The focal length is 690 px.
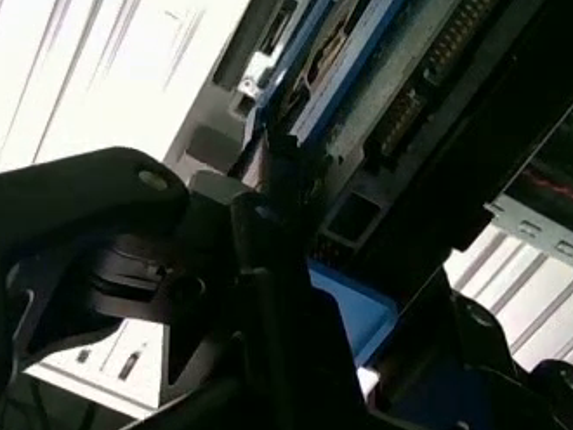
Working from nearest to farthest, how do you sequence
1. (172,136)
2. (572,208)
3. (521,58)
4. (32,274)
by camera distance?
(32,274)
(521,58)
(572,208)
(172,136)

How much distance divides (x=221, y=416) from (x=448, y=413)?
4.2 centimetres

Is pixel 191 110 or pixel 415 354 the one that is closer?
pixel 415 354

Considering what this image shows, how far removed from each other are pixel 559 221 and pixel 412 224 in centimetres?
23.5

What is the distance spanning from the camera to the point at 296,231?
116mm

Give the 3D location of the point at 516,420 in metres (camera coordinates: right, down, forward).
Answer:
(0.031, 0.028, 0.091)

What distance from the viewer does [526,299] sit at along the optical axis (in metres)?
0.56

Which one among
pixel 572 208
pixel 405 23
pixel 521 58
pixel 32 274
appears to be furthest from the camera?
pixel 572 208

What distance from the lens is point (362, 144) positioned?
0.408ft

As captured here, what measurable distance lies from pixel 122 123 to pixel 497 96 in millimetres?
422

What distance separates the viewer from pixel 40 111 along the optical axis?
50.1 centimetres

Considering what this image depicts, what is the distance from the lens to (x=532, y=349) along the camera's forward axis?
586 millimetres

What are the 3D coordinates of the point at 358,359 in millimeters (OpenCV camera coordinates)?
(13, 26, 124)

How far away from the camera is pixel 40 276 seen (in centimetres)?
9.1

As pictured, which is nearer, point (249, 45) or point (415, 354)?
point (415, 354)

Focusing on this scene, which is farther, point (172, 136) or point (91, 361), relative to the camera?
point (91, 361)

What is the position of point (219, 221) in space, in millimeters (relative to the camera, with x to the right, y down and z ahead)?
(-11, 1, 117)

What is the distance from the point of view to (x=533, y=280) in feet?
1.81

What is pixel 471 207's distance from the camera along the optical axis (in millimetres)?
120

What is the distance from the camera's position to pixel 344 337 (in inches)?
3.63

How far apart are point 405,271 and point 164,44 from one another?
1.257ft

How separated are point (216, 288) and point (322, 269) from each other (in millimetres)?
19

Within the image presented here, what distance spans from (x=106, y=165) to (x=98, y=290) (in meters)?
0.02
